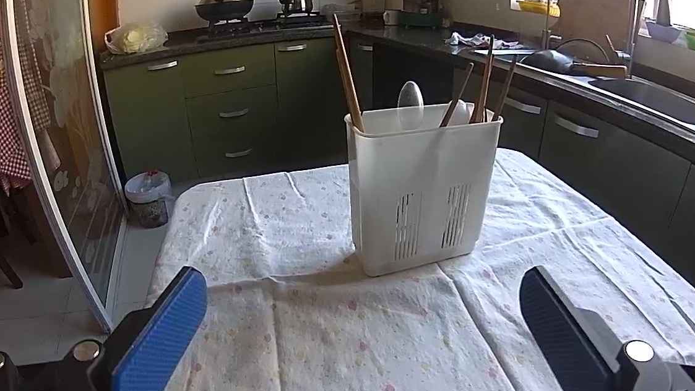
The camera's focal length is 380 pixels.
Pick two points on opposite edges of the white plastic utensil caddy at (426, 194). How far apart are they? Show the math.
Actual size ≈ 15.9 cm
Edges: (422, 113), (431, 262)
Size in the image = √((431 − 422)² + (262 − 113)²) = 149 px
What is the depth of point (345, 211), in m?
0.501
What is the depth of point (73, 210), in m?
1.022
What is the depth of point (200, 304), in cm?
10.5
